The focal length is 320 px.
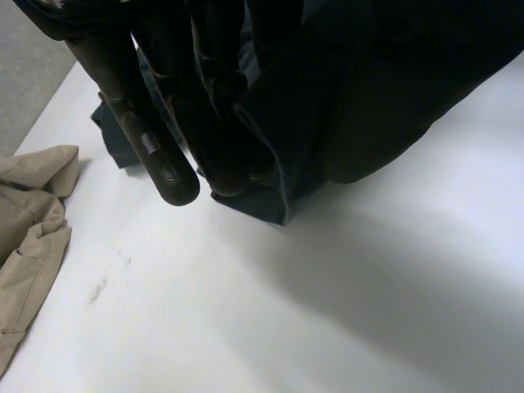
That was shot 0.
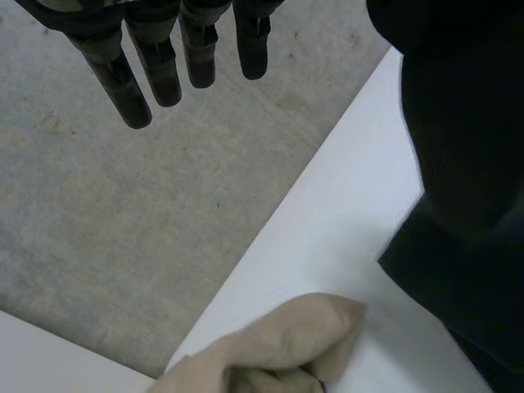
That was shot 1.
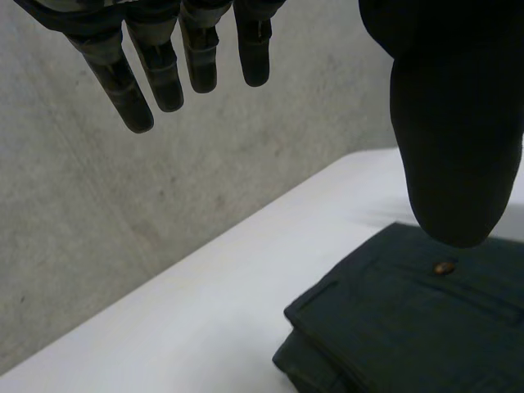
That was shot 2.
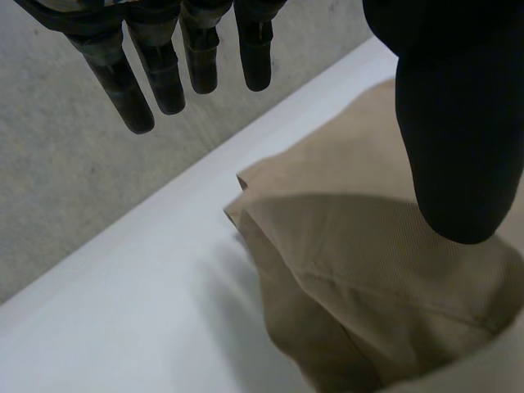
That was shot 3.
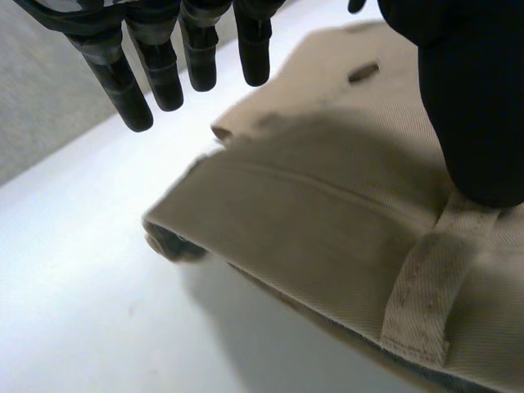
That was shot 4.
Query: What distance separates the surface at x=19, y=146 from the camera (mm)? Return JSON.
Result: {"estimate_mm": 560}
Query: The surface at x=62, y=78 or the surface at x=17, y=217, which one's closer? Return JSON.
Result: {"estimate": "surface at x=17, y=217"}
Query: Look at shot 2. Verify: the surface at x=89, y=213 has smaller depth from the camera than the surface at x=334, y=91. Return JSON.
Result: {"estimate": true}
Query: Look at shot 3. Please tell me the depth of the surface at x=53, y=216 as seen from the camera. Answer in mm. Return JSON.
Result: {"estimate_mm": 564}
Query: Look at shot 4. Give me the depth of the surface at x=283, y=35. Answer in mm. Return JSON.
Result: {"estimate_mm": 546}
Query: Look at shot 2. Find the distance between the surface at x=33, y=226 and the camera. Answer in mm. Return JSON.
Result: {"estimate_mm": 579}
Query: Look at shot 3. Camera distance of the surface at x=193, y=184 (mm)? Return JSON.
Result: {"estimate_mm": 537}
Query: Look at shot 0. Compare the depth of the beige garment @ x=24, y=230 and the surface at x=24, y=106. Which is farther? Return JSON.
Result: {"estimate": "surface at x=24, y=106"}
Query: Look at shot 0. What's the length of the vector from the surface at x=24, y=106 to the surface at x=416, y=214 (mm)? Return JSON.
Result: {"estimate_mm": 827}
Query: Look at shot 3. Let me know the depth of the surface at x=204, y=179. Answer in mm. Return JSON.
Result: {"estimate_mm": 525}
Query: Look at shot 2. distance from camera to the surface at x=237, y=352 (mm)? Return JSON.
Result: {"estimate_mm": 367}
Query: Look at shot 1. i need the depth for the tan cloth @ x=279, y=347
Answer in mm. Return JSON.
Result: {"estimate_mm": 217}
